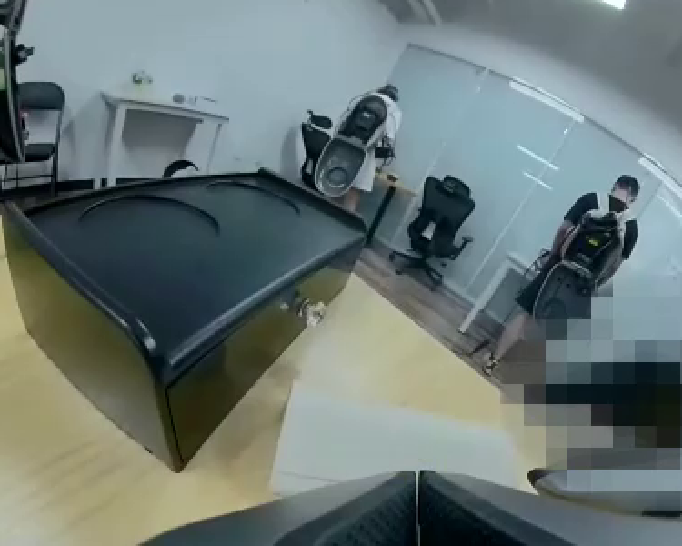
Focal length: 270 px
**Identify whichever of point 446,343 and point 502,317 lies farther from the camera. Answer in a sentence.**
I'd go with point 502,317.

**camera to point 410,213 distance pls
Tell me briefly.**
Close to 3.19 meters.

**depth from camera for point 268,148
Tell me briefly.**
3.19 meters, roughly.

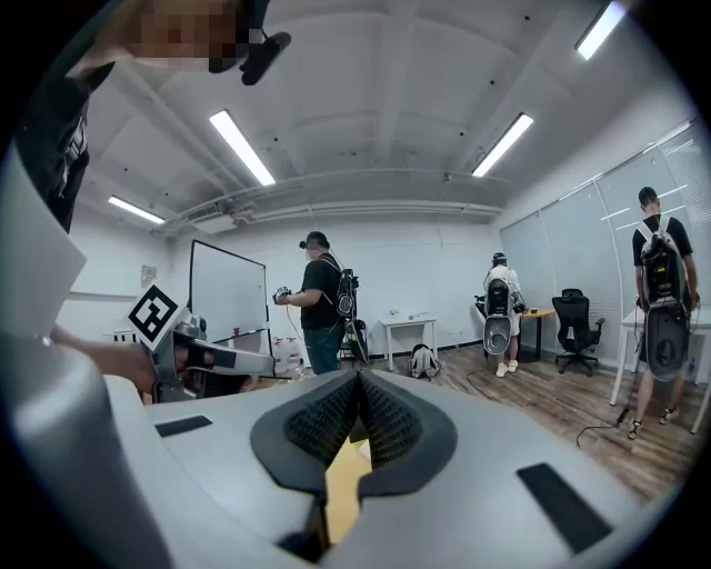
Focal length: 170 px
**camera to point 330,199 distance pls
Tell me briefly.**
Close to 3.01 meters.

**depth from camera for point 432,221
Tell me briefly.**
3.33 meters, roughly.

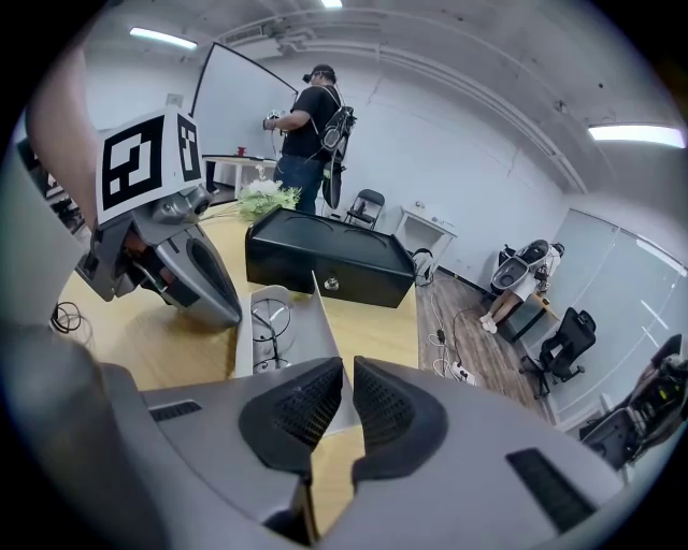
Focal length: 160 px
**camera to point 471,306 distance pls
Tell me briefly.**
Close to 2.14 meters.

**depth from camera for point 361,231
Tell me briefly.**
0.32 meters, roughly.

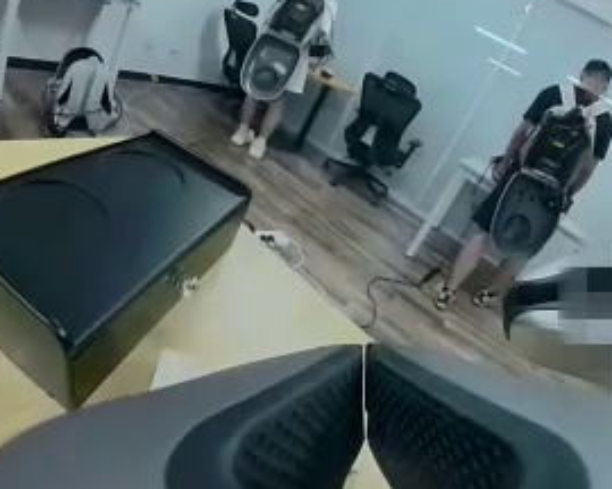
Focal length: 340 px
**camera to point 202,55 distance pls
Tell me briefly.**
Close to 3.16 meters.

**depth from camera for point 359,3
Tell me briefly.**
2.91 meters, roughly.

